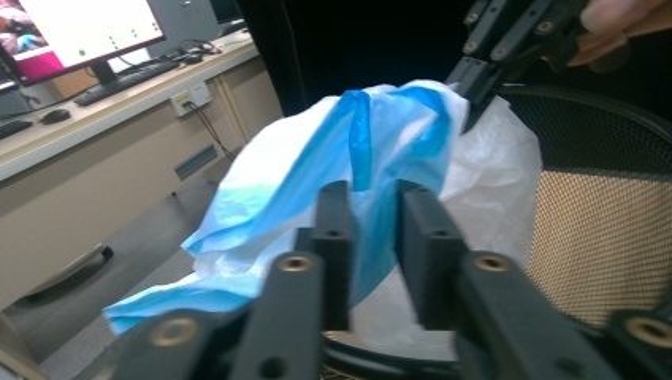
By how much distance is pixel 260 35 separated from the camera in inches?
53.63

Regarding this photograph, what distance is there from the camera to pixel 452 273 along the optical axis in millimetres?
79

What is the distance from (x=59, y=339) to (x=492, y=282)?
181.4 cm

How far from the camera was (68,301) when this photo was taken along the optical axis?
60.44 inches

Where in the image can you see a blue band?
[373, 143]

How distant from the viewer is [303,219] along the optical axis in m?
0.132

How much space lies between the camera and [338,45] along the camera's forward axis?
57.20 inches

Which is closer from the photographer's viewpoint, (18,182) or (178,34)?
(18,182)

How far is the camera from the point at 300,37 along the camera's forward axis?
1.394 m

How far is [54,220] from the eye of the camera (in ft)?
3.783

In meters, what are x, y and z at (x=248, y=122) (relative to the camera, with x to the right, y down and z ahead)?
(-0.444, -0.334, 1.704)

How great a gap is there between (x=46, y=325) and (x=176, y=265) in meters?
0.556

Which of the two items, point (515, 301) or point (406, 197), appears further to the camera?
point (406, 197)

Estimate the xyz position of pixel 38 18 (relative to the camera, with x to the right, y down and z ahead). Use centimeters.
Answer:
(-112.0, -64.5, 128.4)

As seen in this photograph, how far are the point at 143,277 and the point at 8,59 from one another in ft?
3.203

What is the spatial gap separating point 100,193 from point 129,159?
160 millimetres

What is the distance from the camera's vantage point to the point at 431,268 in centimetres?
7.9

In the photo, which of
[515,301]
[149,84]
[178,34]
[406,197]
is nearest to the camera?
[515,301]
